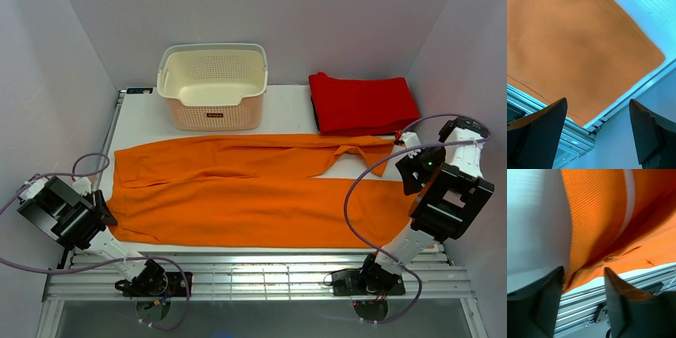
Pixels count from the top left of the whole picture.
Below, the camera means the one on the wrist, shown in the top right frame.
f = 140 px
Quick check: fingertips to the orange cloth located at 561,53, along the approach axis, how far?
Approx. 9.7 centimetres.
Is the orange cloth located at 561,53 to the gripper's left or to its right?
Left, that's it.
